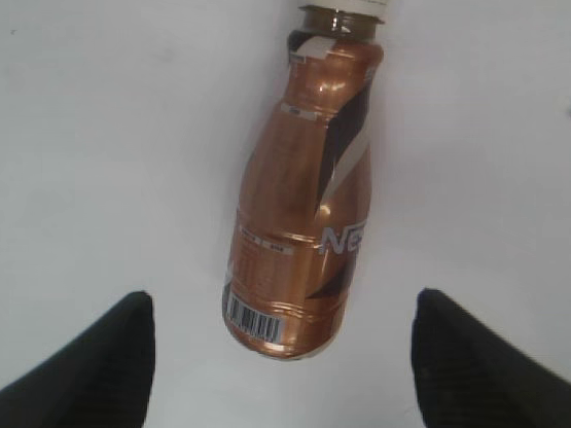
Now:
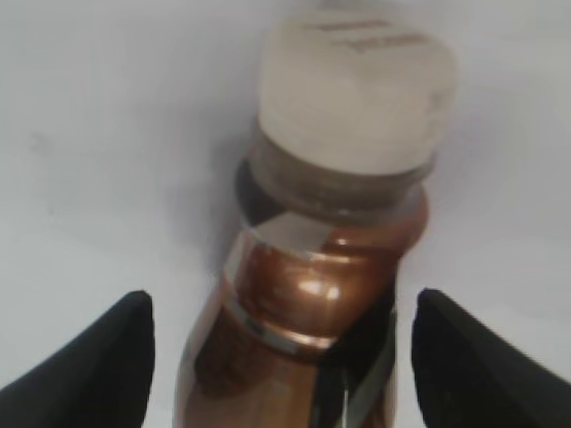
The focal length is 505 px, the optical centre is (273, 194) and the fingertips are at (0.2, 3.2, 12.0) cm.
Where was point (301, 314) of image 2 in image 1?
[319, 97]
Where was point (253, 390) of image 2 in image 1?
[292, 147]
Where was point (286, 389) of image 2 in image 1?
[309, 142]
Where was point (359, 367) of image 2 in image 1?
[350, 131]
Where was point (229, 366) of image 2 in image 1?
[278, 138]
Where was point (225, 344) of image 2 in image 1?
[276, 127]
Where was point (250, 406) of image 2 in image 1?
[289, 157]
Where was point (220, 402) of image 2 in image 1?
[272, 160]
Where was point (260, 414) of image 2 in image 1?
[294, 160]
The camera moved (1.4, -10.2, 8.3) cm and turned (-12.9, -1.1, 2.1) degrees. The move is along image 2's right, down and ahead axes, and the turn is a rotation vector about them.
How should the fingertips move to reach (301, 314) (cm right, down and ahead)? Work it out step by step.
In image 1: (319, 97)
Lens distortion: small
Corrected for the turn = (319, 97) rotated by (12.9, 1.1, -2.1) degrees = (327, -31)
Disparity in y = -31 − 314 = -345 px
Pixels from centre = -31 − 194 = -225 px
Depth = (focal length × move down − pixels from centre × move ahead) / disparity = (505 × (-10.2) − (-225) × 8.3) / (-345) = (-5151 − (-1867.5)) / (-345) = -3283.5 / (-345) = 9.5 cm
Right of the camera = (x − centre x) × depth / focal length = (301 − 273) × 9.5 / 505 = 0.5 cm
Down from the camera = (y − centre y) × depth / focal length = (314 − 194) × 9.5 / 505 = 2.3 cm
Offset = (right, down, depth) − fingertips = (0.5, 2.3, 9.5) − (0.2, 3.2, 12.0) = (0.3, -0.9, -2.5) cm
If I closed now, would that point be between the fingertips? maybe
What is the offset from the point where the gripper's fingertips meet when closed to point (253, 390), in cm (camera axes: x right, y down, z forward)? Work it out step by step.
In image 1: (292, 147)
Lens distortion: small
Corrected for the turn = (292, 147) rotated by (12.9, 1.1, -2.1) degrees = (299, 27)
Disparity in y = 27 − 390 = -363 px
Pixels from centre = 27 − 194 = -167 px
Depth = (focal length × move down − pixels from centre × move ahead) / disparity = (505 × (-10.2) − (-167) × 8.3) / (-363) = (-5151 − (-1386.1)) / (-363) = -3764.9 / (-363) = 10.4 cm
Right of the camera = (x − centre x) × depth / focal length = (253 − 273) × 10.4 / 505 = -0.4 cm
Down from the camera = (y − centre y) × depth / focal length = (390 − 194) × 10.4 / 505 = 4.0 cm
Offset = (right, down, depth) − fingertips = (-0.4, 4.0, 10.4) − (0.2, 3.2, 12.0) = (-0.6, 0.8, -1.6) cm
If I closed now, would that point be between the fingertips? yes
